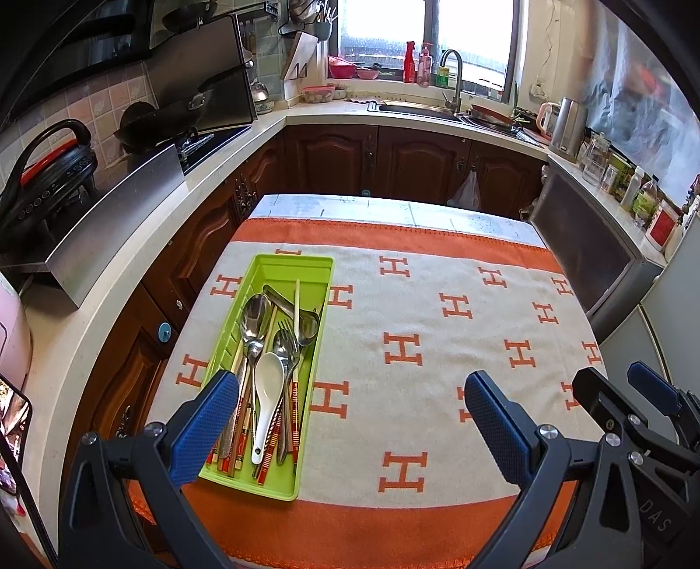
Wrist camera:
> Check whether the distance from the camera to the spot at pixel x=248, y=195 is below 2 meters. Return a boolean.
true
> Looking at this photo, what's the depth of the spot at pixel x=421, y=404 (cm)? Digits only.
28
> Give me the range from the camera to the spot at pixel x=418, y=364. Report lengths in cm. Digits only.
31
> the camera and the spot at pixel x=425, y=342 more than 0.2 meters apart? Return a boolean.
true
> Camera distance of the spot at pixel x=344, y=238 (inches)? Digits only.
18
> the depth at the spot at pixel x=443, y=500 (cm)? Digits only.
20
